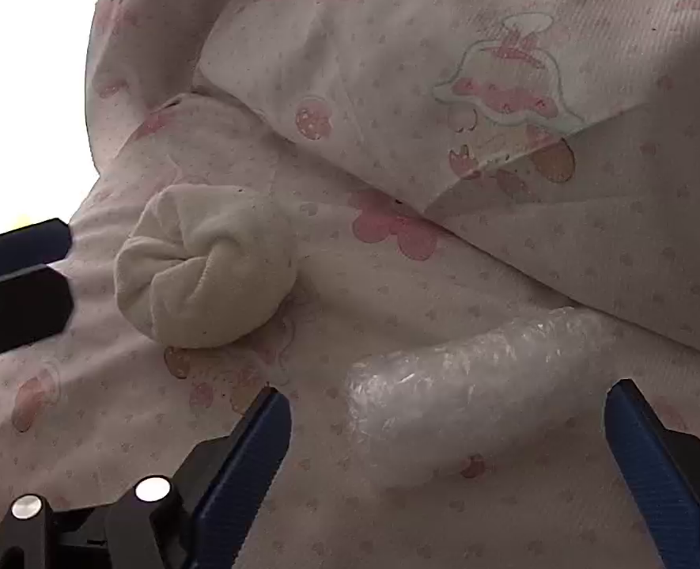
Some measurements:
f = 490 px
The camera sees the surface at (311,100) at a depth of 21 cm.
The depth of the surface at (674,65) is 9 cm.
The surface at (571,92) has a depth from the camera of 11 cm.
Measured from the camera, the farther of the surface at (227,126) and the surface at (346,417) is the surface at (227,126).
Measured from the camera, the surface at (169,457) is 14 cm away.
